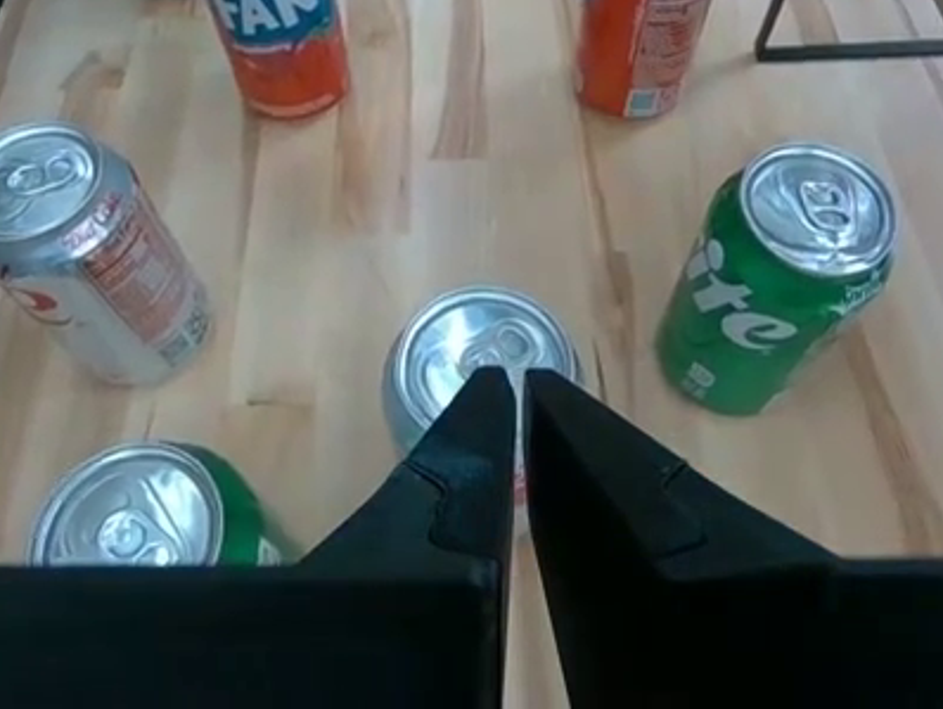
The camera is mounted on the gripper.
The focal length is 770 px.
[request] For my lab report, what is the width of the green can at pixel [790, 259]?
[reply] The physical width of the green can at pixel [790, 259] comes out to 63 millimetres.
[request] distance camera the silver can at pixel [65, 233]
[reply] Judging by eye, the silver can at pixel [65, 233] is 274 millimetres from the camera.
